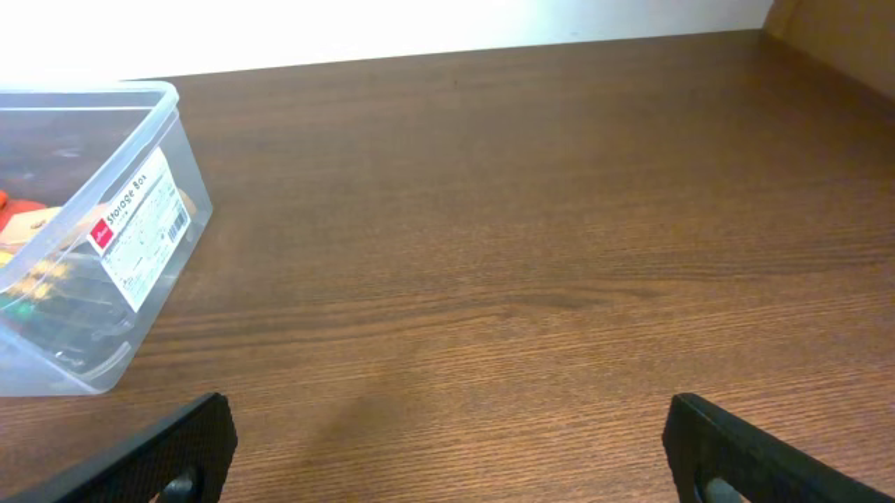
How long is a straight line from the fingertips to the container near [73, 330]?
21.8 centimetres
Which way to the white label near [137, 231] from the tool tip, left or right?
left
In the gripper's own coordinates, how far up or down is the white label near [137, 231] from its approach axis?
2.3 centimetres down
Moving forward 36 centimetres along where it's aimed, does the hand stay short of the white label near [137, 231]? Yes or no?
no
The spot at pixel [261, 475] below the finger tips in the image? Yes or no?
yes
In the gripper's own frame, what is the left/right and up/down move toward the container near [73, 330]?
18.1 centimetres left, 5.5 centimetres down
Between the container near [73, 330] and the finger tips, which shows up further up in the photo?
the container near [73, 330]
